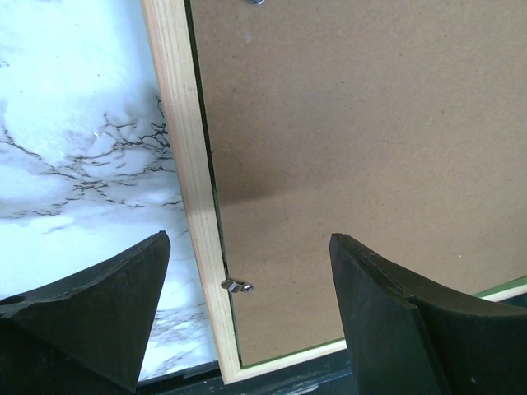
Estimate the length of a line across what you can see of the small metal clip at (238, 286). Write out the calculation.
Actual size ≈ 2.1 cm
Endpoints: (221, 286), (253, 286)
Size in pixels = 253 − 221 = 32 px
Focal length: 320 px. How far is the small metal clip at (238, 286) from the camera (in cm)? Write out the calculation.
Distance from the camera = focal length × actual size / size in pixels = 320 × 2.1 / 32 = 21.0 cm
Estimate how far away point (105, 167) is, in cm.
15.9
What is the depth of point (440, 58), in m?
0.16
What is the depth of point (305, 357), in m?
0.28
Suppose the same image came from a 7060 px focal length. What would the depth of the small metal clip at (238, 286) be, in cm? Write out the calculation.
Distance from the camera = focal length × actual size / size in pixels = 7060 × 2.1 / 32 = 463.3 cm
